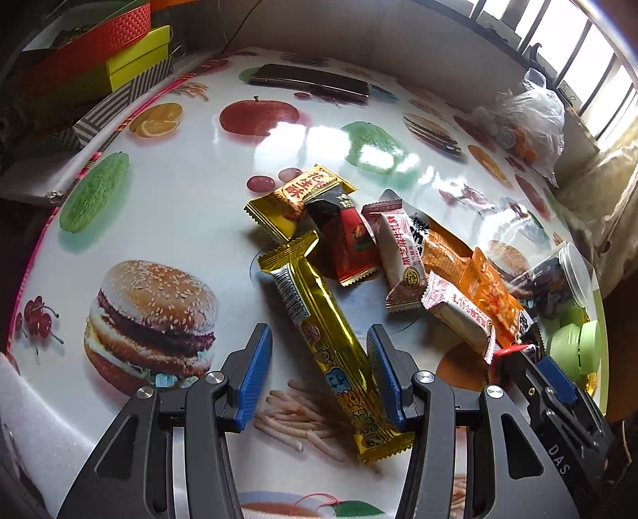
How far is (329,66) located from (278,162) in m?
0.31

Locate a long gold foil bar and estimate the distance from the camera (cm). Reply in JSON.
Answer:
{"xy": [331, 339], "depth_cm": 11.1}

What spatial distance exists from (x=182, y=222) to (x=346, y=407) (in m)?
0.15

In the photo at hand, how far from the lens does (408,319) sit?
14.5 centimetres

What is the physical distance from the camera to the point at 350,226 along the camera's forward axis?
143 millimetres

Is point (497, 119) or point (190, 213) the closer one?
point (190, 213)

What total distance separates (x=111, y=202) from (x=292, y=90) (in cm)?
24.3

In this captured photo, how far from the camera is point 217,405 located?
68 millimetres

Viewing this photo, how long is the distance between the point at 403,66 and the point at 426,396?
56.9cm

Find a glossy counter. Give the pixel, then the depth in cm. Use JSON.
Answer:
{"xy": [168, 208], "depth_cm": 14.6}

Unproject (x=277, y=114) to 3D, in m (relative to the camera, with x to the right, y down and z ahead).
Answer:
(-0.041, -0.159, 0.215)

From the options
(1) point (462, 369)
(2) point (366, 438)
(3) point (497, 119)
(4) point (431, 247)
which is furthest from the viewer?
(3) point (497, 119)

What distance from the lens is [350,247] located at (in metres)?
0.14

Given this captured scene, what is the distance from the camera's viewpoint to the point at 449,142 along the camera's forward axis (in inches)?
10.68

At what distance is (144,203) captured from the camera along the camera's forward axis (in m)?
0.14

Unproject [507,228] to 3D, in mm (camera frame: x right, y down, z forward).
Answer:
(219, -46, 217)

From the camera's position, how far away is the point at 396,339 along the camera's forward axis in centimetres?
13.7

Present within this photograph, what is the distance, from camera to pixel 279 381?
11.7 cm

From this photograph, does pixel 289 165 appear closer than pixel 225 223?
No
